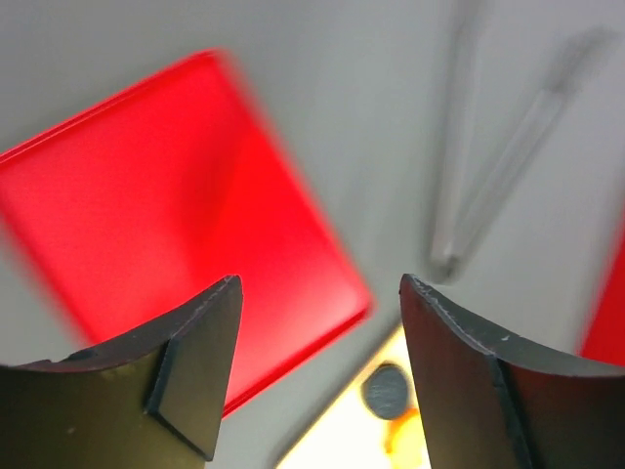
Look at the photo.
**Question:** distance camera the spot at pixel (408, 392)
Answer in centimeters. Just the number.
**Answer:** 33

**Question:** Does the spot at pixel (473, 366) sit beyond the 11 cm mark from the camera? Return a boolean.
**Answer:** False

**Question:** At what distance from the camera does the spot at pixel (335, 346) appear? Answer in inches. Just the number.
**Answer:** 13

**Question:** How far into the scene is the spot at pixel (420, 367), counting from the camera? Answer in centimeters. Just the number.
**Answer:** 12

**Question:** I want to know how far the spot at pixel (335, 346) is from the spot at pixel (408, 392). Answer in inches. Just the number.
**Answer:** 3

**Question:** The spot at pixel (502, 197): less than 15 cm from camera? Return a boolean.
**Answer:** False

